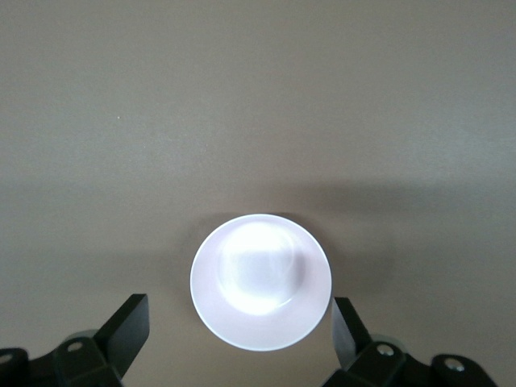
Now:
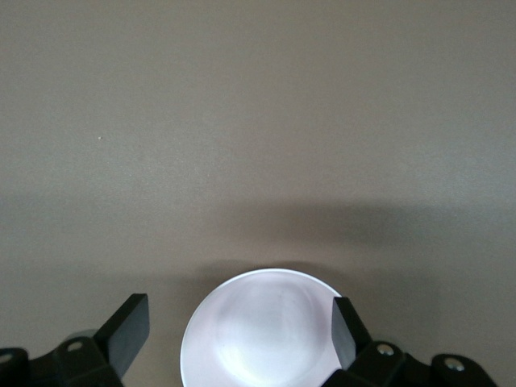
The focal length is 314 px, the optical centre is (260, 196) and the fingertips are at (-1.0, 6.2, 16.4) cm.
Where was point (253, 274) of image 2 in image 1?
[245, 221]
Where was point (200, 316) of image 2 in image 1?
[204, 253]
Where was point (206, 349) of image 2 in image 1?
[210, 280]
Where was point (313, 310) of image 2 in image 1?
[294, 252]
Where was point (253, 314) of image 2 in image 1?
[246, 254]
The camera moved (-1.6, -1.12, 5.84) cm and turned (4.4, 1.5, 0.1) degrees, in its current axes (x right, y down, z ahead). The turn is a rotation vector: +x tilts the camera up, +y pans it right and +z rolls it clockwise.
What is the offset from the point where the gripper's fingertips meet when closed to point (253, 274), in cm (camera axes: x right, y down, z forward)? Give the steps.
In image 1: (245, 221)
Lens distortion: small
Corrected for the turn = (245, 221) rotated by (-4.4, -1.5, -0.1) degrees = (237, 246)
Parallax in y = 246 − 274 = -28 px
Pixels from centre = 246 − 196 = 50 px
Depth = (focal length × move down − pixels from centre × move ahead) / parallax = (314 × (-1.12) − 50 × 5.84) / (-28) = (-351.68 − 292) / (-28) = -643.68 / (-28) = 23.0 cm
Right of the camera = (x − centre x) × depth / focal length = (253 − 260) × 23.0 / 314 = -0.5 cm
Down from the camera = (y − centre y) × depth / focal length = (274 − 196) × 23.0 / 314 = 5.7 cm
From the fingertips = (right, down, depth) − fingertips = (-0.5, 5.7, 23.0) − (-1.0, 6.2, 16.4) = (0.5, -0.5, 6.6) cm
Between the fingers? no
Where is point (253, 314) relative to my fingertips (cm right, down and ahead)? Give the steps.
In image 1: (246, 254)
Lens distortion: small
Corrected for the turn = (246, 254) rotated by (-4.4, -1.5, -0.1) degrees = (238, 279)
Parallax in y = 279 − 314 = -35 px
Pixels from centre = 279 − 196 = 83 px
Depth = (focal length × move down − pixels from centre × move ahead) / parallax = (314 × (-1.12) − 83 × 5.84) / (-35) = (-351.68 − 484.72) / (-35) = -836.4 / (-35) = 23.9 cm
Right of the camera = (x − centre x) × depth / focal length = (253 − 260) × 23.9 / 314 = -0.5 cm
Down from the camera = (y − centre y) × depth / focal length = (314 − 196) × 23.9 / 314 = 9.0 cm
From the fingertips = (right, down, depth) − fingertips = (-0.5, 9.0, 23.9) − (-1.0, 6.2, 16.4) = (0.5, 2.8, 7.5) cm
Between the fingers? no
